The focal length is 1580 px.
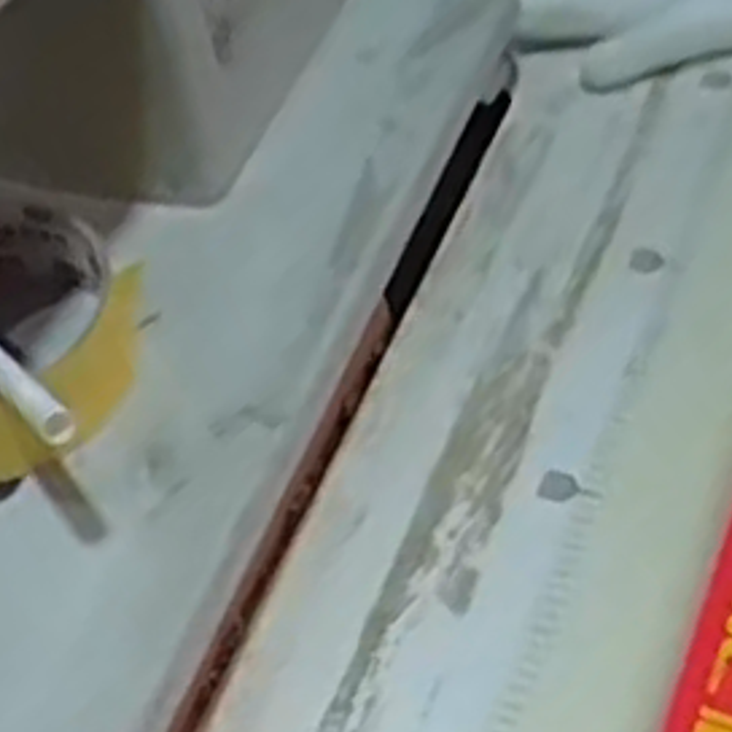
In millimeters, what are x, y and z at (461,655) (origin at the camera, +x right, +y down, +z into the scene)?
(27, 80, 436)

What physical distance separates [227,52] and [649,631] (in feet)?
0.70

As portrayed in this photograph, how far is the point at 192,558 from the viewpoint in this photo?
1.308 ft

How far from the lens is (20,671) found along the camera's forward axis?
381mm

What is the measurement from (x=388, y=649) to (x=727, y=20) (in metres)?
0.28

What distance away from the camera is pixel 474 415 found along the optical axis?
49.5 centimetres

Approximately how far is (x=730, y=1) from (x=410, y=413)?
21.5cm

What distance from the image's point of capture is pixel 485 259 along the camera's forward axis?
1.804 feet

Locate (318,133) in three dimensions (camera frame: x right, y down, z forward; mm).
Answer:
(-15, -75, 513)

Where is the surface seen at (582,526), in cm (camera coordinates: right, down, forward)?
(6.4, 4.7, 46.1)

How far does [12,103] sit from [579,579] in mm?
214

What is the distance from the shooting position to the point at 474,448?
0.49 meters

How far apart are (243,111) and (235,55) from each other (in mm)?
19

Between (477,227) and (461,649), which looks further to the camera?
(477,227)

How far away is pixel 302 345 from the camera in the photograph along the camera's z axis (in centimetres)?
45.0

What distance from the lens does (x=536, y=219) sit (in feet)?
1.83

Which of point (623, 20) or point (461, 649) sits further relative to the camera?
point (623, 20)

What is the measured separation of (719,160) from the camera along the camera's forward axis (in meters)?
0.56

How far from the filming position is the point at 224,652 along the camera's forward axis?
0.44 metres

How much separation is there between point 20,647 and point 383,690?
0.10m
